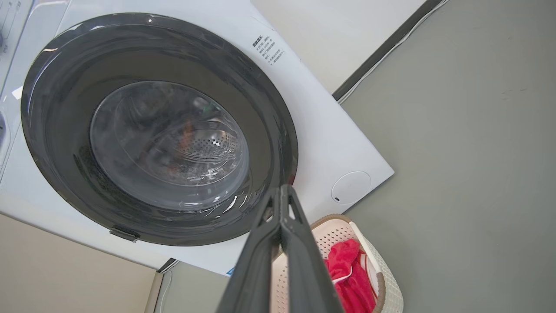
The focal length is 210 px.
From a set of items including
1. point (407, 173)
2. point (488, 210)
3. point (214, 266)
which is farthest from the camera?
point (214, 266)

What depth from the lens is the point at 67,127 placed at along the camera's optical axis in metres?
0.35

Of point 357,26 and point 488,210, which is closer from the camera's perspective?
point 488,210

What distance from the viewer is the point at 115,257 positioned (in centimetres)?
118.3

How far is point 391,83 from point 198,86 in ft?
2.31

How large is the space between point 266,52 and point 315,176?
0.30 m

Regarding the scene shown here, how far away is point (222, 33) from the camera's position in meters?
0.34

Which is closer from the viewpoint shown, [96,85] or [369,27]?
[96,85]

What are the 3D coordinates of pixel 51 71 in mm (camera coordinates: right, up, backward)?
(-331, 126, -292)

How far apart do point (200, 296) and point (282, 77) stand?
3.481 ft

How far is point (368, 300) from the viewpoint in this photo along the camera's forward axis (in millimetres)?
402

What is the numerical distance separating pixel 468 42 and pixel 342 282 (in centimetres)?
76.1

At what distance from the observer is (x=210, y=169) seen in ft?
1.65

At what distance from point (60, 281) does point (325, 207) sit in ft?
4.36

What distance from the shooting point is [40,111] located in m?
0.32

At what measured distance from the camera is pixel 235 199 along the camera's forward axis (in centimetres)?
50.6

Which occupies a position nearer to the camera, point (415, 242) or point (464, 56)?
point (415, 242)

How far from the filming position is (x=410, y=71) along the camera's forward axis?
2.378 ft

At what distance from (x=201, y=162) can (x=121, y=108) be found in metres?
0.19

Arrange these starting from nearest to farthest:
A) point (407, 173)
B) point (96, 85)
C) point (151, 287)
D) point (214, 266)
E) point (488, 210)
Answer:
point (96, 85), point (488, 210), point (407, 173), point (214, 266), point (151, 287)

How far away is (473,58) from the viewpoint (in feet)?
1.86

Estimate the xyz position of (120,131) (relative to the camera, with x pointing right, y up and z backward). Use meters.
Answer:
(-0.308, 0.051, -0.409)

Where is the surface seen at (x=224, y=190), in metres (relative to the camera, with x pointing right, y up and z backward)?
(-0.127, -0.080, -0.509)
